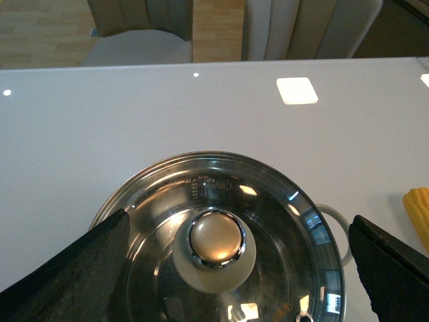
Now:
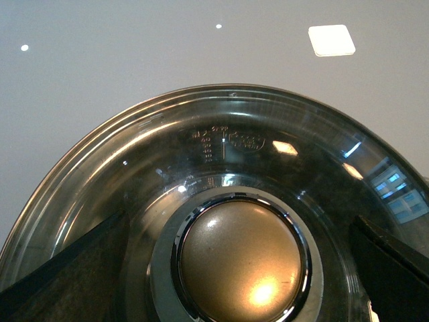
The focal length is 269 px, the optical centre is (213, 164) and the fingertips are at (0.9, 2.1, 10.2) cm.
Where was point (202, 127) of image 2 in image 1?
[192, 176]
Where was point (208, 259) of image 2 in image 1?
[202, 236]
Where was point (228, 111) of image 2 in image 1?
[208, 166]
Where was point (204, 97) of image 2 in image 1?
[193, 158]
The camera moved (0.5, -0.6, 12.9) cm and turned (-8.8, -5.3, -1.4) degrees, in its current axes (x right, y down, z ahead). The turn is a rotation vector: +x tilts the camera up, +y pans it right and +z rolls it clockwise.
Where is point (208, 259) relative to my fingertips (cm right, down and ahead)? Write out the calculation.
In image 1: (202, 236)
Lens distortion: small
With the camera's turn undone = (202, 236) rotated by (8.8, 5.3, 1.4) degrees = (226, 193)
Disparity in y = 193 - 259 = -66 px
Pixels from centre = 193 - 164 = 29 px
Depth = (focal length × move down - pixels from centre × move ahead) / disparity = (269 × (-0.6) - 29 × 12.9) / (-66) = (-161.4 - 374.1) / (-66) = -535.5 / (-66) = 8.1 cm
Right of the camera = (x - centre x) × depth / focal length = (208 - 213) × 8.1 / 269 = -0.2 cm
Down from the camera = (y - centre y) × depth / focal length = (259 - 164) × 8.1 / 269 = 2.9 cm
From the fingertips = (right, down, depth) - fingertips = (-0.2, 2.9, 8.1) - (0.9, 2.1, 10.2) = (-1.1, 0.8, -2.1) cm
Is that point where the fingertips would close? yes
